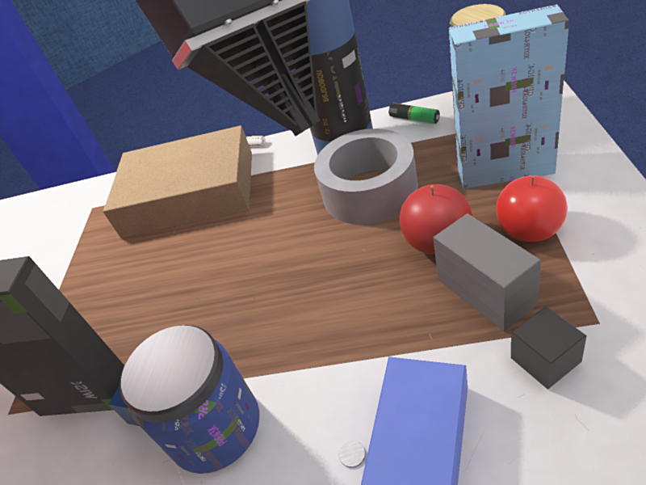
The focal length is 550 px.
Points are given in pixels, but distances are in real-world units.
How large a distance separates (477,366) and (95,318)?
395mm

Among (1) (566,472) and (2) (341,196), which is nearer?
(1) (566,472)

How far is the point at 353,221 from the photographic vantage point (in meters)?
0.599

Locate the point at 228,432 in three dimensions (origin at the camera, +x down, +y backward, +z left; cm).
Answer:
(14.2, -41.2, 7.1)

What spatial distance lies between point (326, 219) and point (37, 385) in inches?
12.77

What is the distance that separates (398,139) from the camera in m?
0.612

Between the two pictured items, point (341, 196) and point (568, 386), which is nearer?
point (568, 386)

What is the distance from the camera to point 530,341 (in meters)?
0.414

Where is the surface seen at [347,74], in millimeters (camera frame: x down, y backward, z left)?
(-182, -598, -27)

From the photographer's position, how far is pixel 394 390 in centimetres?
41.3

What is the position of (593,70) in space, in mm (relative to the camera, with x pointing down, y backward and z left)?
(-718, -2305, -1134)

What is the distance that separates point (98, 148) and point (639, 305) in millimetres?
1725

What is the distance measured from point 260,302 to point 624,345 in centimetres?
32.4

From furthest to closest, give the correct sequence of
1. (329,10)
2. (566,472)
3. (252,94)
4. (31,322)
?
(329,10) > (31,322) > (566,472) > (252,94)

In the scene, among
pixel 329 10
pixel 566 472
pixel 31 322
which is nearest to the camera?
pixel 566 472

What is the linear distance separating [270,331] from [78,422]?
19.1 cm

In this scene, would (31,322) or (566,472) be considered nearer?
(566,472)

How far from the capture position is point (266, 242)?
61.4cm

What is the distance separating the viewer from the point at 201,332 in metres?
0.413

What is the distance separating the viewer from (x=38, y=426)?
508mm

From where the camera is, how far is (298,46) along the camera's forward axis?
31.9cm

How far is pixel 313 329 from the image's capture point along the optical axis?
0.515 metres

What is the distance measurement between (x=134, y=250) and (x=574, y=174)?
1.649 feet
